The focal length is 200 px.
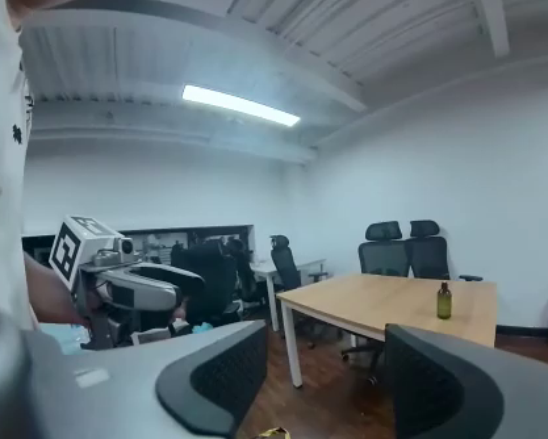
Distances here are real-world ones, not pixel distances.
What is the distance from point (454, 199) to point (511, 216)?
528 millimetres

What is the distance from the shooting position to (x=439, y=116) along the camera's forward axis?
4.465 feet

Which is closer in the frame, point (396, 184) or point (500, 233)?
point (500, 233)

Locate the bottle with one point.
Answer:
(444, 299)

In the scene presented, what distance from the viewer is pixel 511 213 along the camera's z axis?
85.0cm

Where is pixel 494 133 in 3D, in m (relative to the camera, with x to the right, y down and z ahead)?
(1.737, -0.796, 0.935)

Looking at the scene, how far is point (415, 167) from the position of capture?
1597mm

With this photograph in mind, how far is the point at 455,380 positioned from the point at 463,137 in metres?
2.108

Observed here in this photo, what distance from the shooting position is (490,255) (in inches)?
38.88

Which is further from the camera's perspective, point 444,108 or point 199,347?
point 444,108

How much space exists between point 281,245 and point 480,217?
1830 millimetres

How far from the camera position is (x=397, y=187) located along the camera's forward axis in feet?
5.822

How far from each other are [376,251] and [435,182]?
923 mm

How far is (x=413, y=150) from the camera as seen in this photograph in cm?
161.7

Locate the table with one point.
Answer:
(397, 295)

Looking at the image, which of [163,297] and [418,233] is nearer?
[163,297]

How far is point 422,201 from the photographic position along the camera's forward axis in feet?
5.063

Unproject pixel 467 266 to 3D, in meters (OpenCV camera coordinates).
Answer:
(1.638, 0.388, 1.158)

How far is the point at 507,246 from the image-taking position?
869mm
